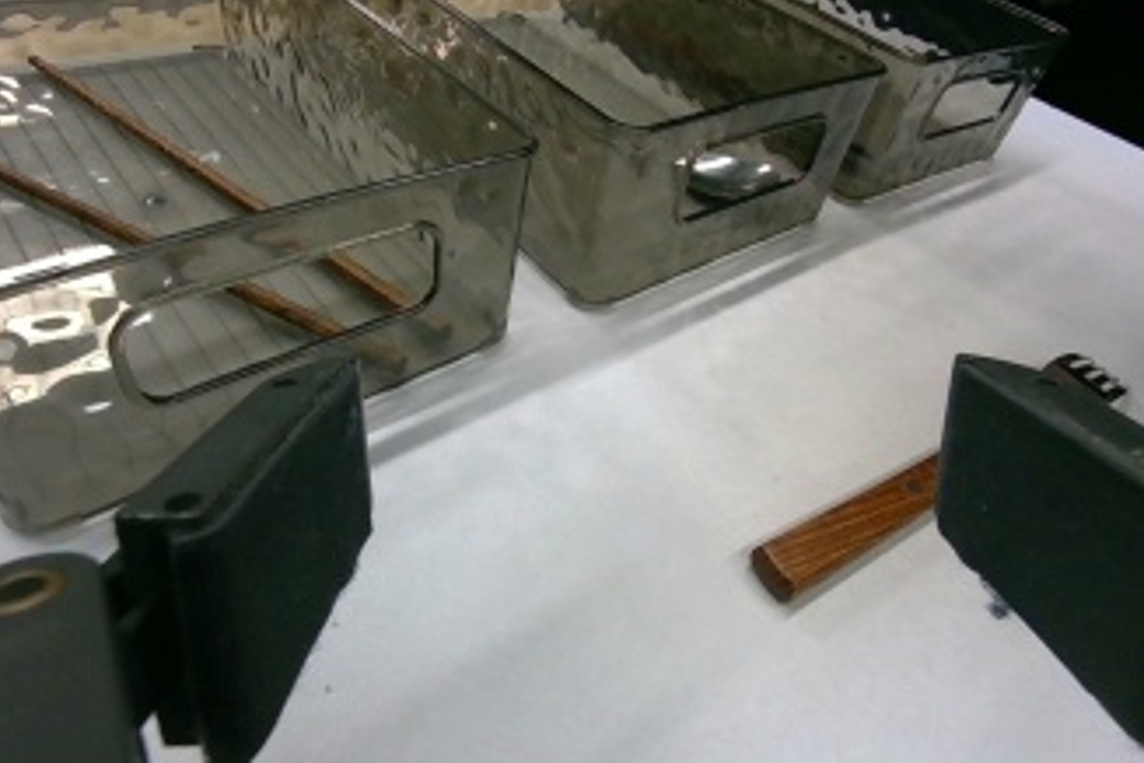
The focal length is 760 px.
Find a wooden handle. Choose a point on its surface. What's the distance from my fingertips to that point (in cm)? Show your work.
Where the fingertips would meet: pixel (663, 386), depth ≈ 11.2 cm
Wooden handle: pixel (848, 530), depth ≈ 21.9 cm
Forward = object depth - fingertip depth = 21.9 - 11.2 = 10.7 cm
Right of the fingertips ≈ 6.4 cm
Down from the fingertips ≈ 4.8 cm
Distance = √(forward² + right² + down²) = √(10.7² + 6.4² + 4.8²) = 13.4 cm
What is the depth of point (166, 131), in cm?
32.4
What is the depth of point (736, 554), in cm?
21.6
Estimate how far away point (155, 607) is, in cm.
6.1
